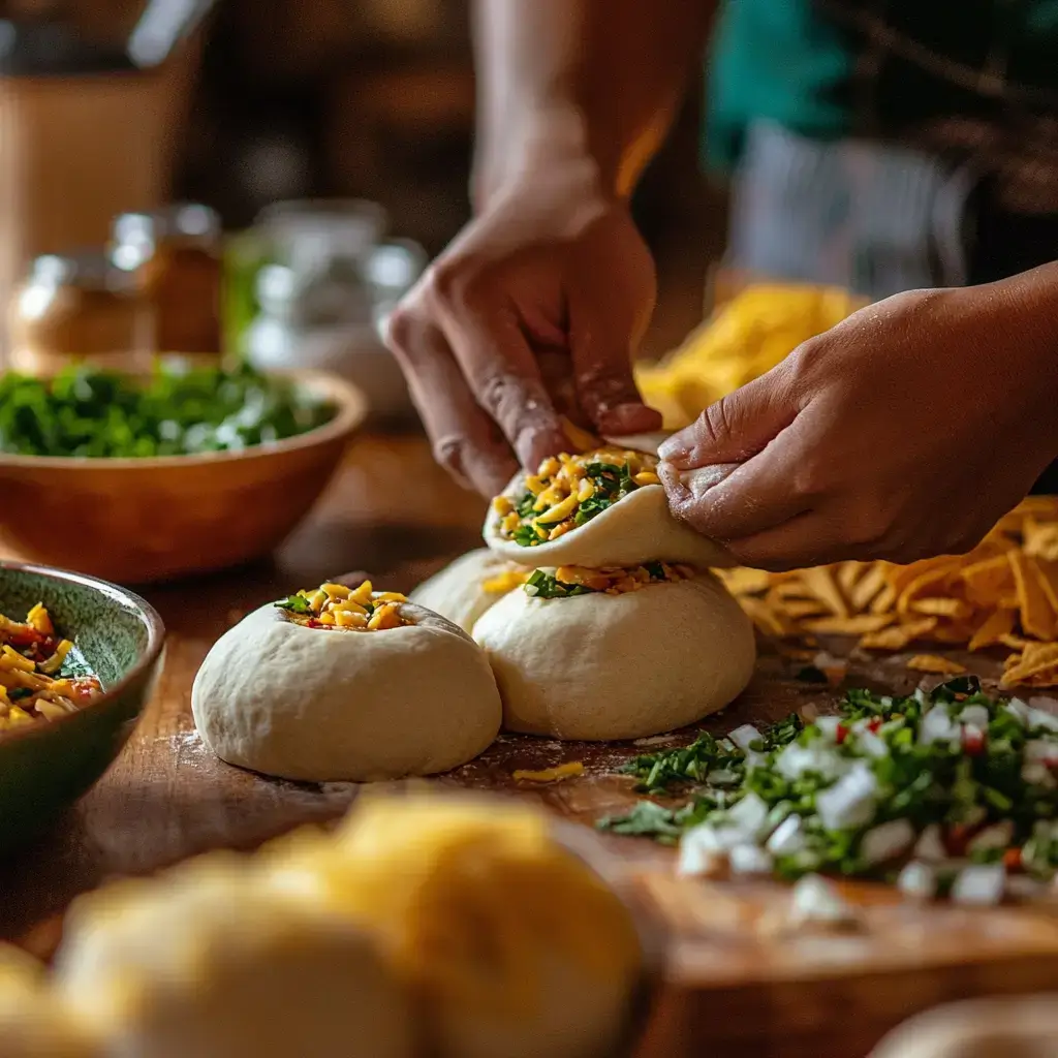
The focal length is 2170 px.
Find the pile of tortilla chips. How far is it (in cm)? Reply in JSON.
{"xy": [740, 345], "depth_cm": 100.5}
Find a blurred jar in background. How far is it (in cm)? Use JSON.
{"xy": [332, 297], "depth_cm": 111.5}
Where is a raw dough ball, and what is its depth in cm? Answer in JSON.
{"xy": [346, 698], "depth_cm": 69.1}
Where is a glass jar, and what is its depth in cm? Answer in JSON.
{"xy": [176, 273], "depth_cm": 117.5}
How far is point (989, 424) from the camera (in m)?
0.708
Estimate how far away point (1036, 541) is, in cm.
81.7
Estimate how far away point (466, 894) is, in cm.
53.7
